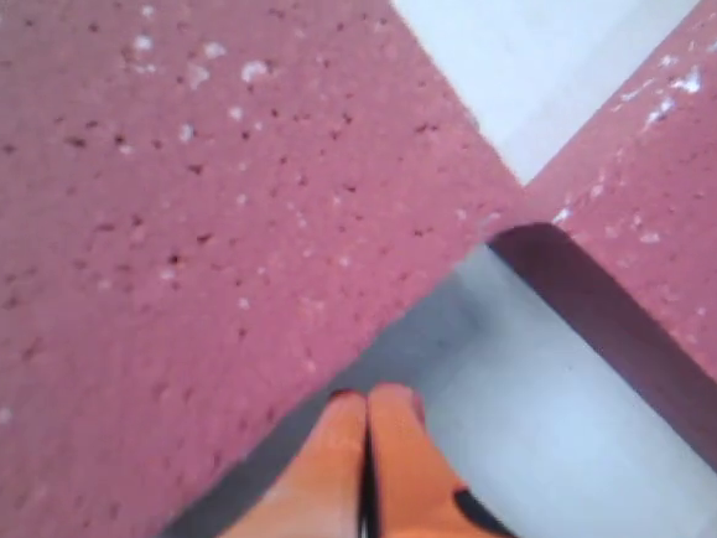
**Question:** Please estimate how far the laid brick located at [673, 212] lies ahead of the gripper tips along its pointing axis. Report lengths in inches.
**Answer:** About 1.1 in along the axis.

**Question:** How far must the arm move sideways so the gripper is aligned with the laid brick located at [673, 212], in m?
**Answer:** It comes to 0.066 m to the right.

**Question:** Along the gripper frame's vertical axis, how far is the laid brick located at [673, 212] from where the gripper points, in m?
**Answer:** The gripper should go 0.037 m up.

